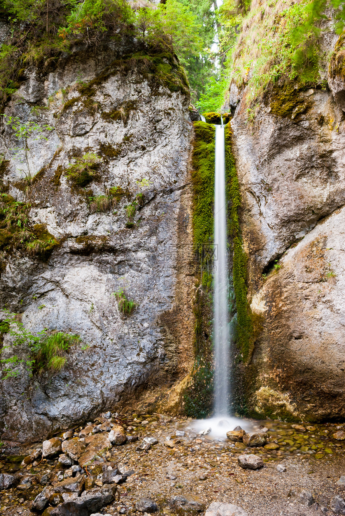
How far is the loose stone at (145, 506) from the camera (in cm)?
274.2
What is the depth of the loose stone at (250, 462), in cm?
327.5
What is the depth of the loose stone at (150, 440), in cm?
396.5
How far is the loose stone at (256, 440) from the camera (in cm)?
376.8
